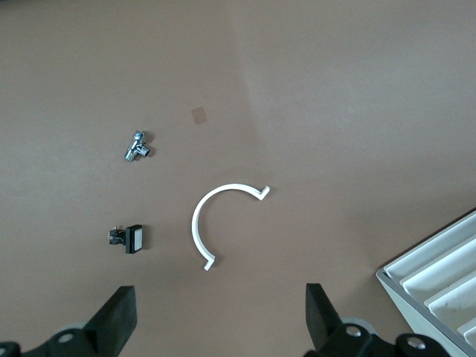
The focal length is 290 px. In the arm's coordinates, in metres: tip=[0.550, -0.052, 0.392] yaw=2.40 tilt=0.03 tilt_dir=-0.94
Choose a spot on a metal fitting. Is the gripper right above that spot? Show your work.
Metal fitting: pixel (136, 149)
Spot straight below the gripper: (241, 196)
Offset right in the image ≈ -0.198 m
Offset up in the image ≈ 0.096 m
Image right, in the arm's axes = (cos(yaw), sin(yaw)) = (cos(2.40), sin(2.40)) = (-0.737, 0.675)
Image up, in the arm's axes = (-sin(yaw), cos(yaw)) = (-0.675, -0.737)
Move = offset right · image right + offset up · image up = -0.198 · (-0.737, 0.675) + 0.096 · (-0.675, -0.737) = (0.081, -0.204) m
Goal = tip + move = (0.550, -0.052) + (0.081, -0.204) = (0.631, -0.256) m
Distance to move = √(0.081² + (-0.204)²) = 0.219 m
Lined up (within 0.02 m)? 0.219 ≥ 0.02, so no
